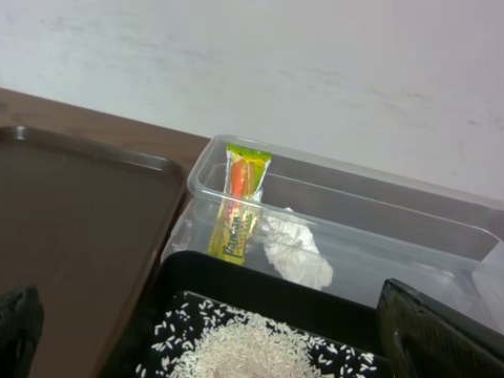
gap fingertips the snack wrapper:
0.267 metres
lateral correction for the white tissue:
right
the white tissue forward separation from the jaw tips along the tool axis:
0.201 metres
